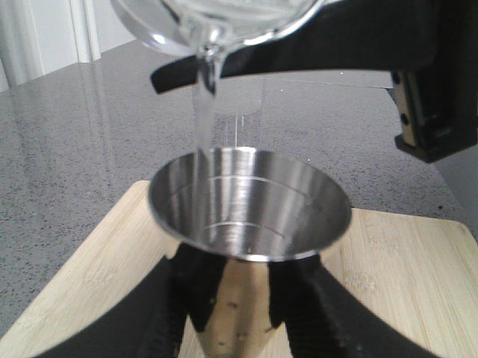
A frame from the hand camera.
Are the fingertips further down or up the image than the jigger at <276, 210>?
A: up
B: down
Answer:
B
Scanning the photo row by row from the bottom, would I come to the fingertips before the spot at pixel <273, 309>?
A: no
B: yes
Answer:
A
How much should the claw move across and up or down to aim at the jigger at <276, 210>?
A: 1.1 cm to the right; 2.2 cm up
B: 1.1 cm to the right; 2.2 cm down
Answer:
A
